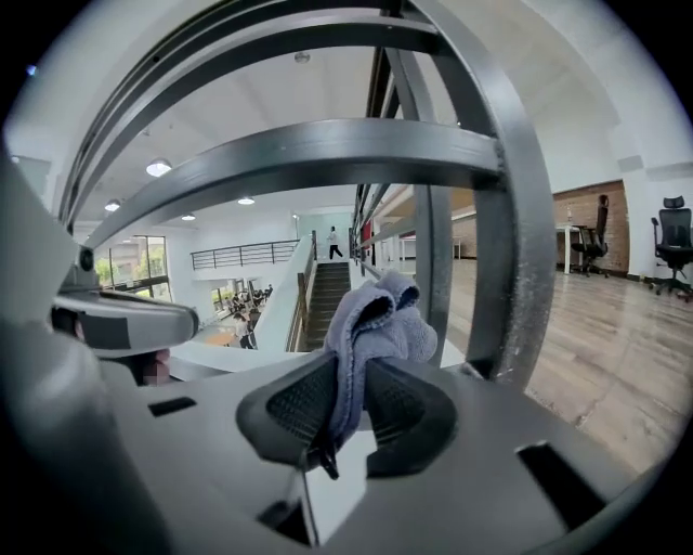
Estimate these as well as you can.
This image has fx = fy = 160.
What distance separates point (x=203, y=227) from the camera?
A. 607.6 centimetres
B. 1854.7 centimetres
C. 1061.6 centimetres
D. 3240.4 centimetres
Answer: A
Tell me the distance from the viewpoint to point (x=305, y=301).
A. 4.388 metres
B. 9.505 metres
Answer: A
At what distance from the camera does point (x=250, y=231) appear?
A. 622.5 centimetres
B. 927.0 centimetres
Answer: A
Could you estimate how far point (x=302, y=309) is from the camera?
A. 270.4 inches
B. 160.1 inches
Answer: B
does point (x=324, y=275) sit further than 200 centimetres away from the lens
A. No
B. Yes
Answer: B
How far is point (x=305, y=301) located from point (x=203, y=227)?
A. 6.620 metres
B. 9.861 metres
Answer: A
